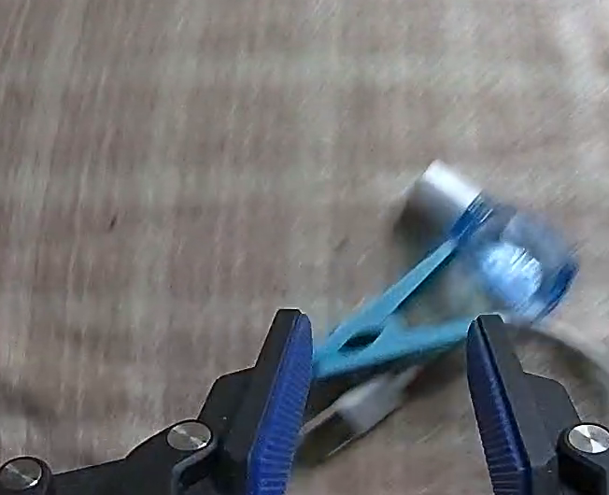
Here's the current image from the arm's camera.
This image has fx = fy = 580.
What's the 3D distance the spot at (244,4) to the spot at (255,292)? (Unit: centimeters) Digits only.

10.3

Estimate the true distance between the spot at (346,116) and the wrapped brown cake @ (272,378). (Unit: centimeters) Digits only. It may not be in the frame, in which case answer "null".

null

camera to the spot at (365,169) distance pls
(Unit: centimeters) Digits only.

18.6

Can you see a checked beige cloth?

yes

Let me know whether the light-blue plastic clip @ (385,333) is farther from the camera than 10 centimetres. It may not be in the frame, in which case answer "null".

yes

